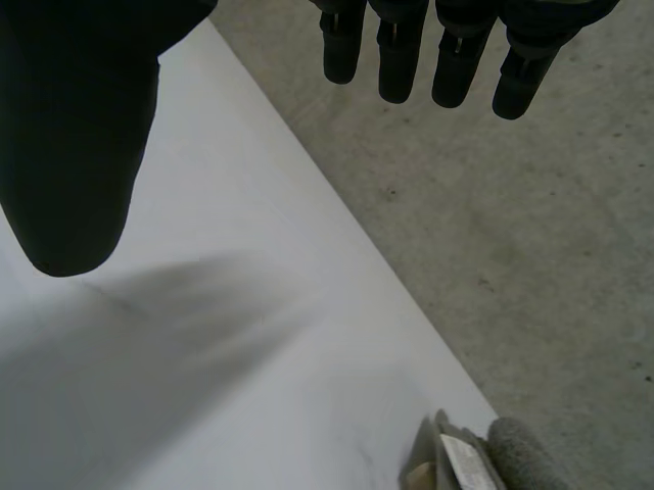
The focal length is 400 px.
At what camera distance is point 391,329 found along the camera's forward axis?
505mm

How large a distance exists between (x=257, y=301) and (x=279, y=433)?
101mm

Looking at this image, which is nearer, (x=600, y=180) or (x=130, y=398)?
(x=130, y=398)

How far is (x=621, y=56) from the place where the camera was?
532mm

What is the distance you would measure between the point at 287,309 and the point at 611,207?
491 mm

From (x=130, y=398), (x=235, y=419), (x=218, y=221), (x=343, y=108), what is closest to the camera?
(x=130, y=398)

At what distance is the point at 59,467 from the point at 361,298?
1.201ft

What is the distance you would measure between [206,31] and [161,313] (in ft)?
2.051

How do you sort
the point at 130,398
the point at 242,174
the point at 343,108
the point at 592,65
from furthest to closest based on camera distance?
the point at 343,108
the point at 592,65
the point at 242,174
the point at 130,398

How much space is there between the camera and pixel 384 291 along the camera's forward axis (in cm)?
57.8

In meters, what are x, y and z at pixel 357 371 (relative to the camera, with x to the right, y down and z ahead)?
(0.031, 0.119, 0.371)

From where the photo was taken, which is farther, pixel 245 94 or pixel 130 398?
pixel 245 94

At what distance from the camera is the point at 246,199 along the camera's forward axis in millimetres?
409

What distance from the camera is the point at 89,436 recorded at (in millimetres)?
166

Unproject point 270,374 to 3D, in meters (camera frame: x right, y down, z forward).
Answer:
(-0.036, 0.091, 0.276)

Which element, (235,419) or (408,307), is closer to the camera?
(235,419)

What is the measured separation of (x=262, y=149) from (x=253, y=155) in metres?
0.042

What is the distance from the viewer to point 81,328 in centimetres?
19.2

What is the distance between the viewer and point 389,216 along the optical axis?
0.672 metres

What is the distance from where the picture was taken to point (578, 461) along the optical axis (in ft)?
1.984

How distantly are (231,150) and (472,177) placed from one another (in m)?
0.370

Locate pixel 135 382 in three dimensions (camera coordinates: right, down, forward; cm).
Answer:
(-9.2, 6.9, 19.7)

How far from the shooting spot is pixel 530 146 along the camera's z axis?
58.3 cm
